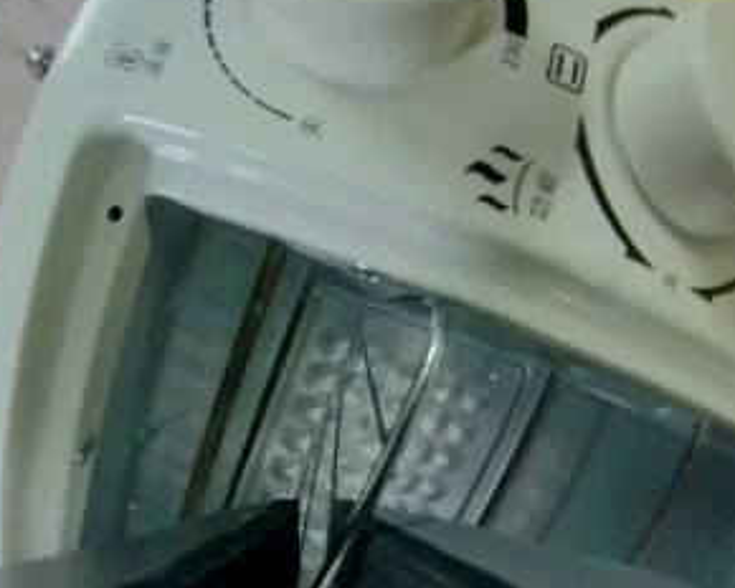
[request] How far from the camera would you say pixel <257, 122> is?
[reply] 5.5 centimetres.
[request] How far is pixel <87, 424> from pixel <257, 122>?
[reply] 7.5 centimetres.
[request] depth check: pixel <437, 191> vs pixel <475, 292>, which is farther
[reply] Pixel <475, 292>.
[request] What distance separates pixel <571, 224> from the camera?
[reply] 5.9 centimetres.
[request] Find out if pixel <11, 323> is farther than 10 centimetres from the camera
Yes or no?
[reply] No.
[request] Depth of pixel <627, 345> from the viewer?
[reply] 6.5 centimetres.
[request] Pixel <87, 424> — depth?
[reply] 7.0 centimetres.
